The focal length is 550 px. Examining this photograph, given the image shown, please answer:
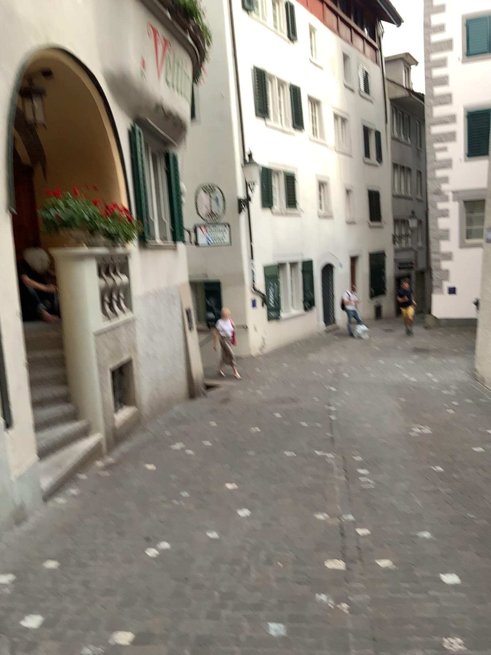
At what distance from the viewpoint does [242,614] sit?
9.22 feet

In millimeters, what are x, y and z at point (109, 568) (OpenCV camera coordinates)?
(-831, 1475, 3330)

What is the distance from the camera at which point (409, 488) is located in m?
4.54

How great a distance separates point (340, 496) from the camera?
4488mm

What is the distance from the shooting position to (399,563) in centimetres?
331

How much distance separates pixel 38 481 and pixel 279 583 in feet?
7.84

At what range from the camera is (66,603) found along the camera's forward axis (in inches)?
115

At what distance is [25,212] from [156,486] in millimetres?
2684

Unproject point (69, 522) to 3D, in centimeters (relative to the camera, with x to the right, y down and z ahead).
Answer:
(-132, 146, 408)

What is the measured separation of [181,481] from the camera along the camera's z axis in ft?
16.4

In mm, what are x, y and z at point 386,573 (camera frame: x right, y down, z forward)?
(817, 1448, 3201)

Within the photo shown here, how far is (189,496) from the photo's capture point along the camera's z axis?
4.60 metres

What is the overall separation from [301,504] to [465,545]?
1.30 m

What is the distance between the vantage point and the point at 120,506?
14.4ft

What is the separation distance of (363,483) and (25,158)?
407 cm

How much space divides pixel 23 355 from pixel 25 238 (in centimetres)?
118

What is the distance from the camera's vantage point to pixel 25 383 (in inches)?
171
